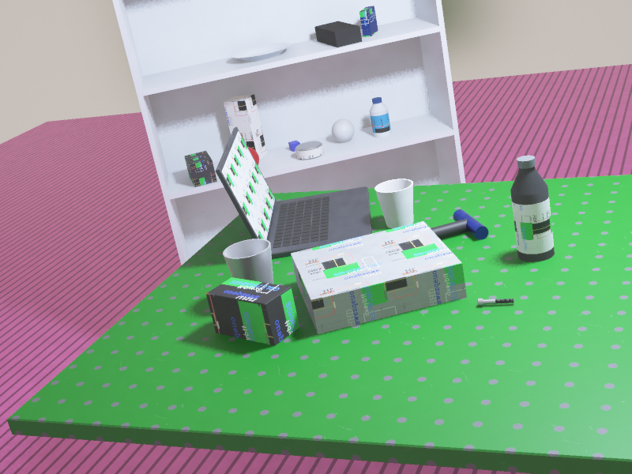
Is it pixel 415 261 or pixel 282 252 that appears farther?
pixel 282 252

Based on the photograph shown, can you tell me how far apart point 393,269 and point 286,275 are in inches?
11.26

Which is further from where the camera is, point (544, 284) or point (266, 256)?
point (266, 256)

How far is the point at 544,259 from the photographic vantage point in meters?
1.56

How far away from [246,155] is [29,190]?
155.83 inches

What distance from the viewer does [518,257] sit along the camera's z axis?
5.216 feet

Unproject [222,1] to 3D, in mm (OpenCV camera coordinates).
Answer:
(-285, -716, 2787)

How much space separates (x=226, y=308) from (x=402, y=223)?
47.9cm

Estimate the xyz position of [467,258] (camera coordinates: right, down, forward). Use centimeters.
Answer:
(26.9, 3.9, 162.8)

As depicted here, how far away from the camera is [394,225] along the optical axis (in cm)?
182.5

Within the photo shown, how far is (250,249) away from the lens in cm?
164.5

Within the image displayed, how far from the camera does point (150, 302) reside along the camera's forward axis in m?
1.71

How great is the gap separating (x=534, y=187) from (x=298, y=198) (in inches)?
27.16

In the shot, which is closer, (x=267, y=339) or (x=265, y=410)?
(x=265, y=410)

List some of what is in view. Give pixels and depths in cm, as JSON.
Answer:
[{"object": "box", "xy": [253, 310], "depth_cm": 145.2}, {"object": "cup", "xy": [250, 265], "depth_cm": 157.2}]

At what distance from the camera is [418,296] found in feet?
4.83

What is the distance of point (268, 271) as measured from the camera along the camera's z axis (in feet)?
5.24

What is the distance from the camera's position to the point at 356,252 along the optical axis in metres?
1.59
